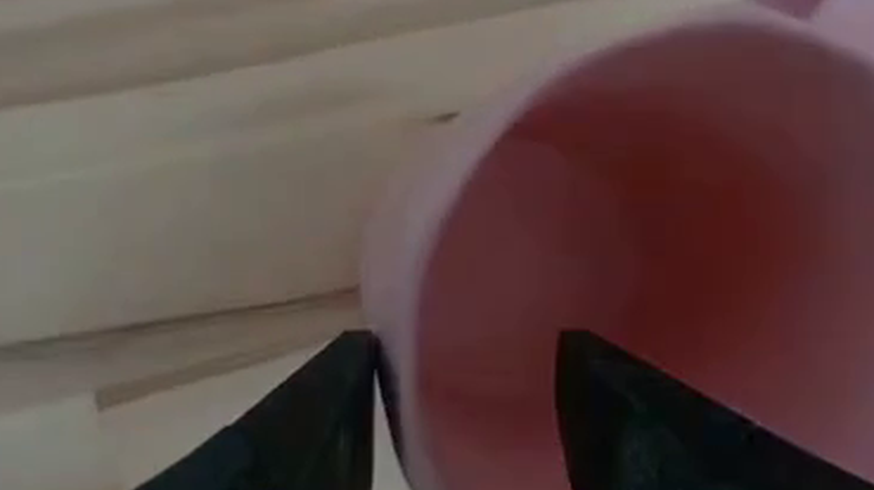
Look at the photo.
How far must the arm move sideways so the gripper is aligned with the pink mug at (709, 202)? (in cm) right 5.0 centimeters
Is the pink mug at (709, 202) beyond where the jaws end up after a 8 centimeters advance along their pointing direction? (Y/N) N
